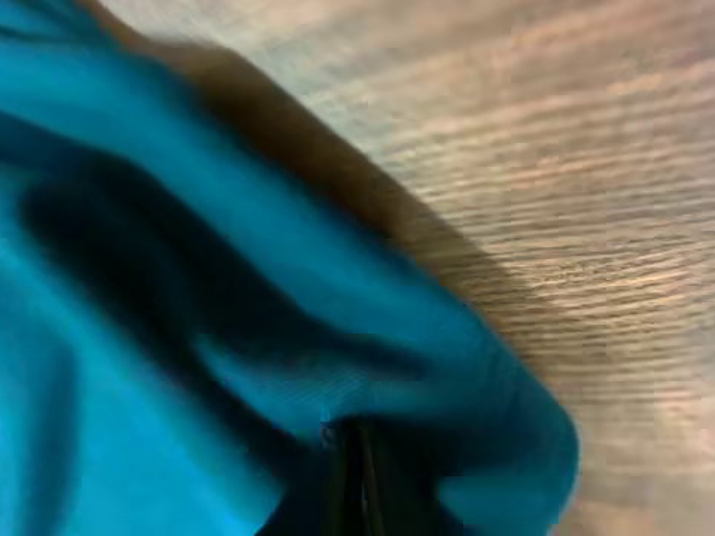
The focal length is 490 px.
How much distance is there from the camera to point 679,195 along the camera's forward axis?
8.6 cm

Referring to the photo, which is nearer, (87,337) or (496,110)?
(496,110)

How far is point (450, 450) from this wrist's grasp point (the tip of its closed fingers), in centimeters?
2.2

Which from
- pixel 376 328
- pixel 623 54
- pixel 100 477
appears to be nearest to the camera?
pixel 623 54

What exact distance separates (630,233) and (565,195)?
0.046 feet

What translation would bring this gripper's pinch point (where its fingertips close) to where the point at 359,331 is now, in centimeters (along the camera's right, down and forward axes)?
(0.0, -2.0, 1.5)

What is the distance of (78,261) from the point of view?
0.128 meters

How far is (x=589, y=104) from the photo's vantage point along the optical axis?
89mm

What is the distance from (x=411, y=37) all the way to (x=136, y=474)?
0.471ft

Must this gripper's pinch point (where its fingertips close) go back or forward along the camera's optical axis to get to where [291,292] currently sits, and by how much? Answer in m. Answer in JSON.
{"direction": "forward", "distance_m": 0.019}

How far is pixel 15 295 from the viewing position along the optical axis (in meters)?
0.143

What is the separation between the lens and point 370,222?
11.2 centimetres

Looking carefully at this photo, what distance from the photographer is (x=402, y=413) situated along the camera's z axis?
10.4 centimetres

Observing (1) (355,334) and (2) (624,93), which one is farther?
(1) (355,334)

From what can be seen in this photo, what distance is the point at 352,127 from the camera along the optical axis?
0.109 meters

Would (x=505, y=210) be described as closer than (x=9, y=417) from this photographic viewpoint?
Yes

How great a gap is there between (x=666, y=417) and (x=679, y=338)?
0.017 metres

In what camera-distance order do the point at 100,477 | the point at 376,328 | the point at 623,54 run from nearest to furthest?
the point at 623,54
the point at 376,328
the point at 100,477

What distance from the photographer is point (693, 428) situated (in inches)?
3.72

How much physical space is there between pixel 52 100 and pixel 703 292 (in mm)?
154

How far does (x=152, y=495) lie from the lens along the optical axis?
0.147 metres

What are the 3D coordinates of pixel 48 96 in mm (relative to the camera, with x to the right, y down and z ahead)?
(-79, -44, 123)

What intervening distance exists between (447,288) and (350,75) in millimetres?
52

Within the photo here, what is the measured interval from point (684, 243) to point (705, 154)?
1.6 centimetres

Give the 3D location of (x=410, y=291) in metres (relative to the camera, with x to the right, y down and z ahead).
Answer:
(0.011, 0.005, 0.104)

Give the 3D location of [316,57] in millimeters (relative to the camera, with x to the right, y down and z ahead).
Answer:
(-9, -47, 108)

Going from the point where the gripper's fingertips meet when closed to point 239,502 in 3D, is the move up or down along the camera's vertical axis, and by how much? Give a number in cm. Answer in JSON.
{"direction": "down", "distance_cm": 2.3}
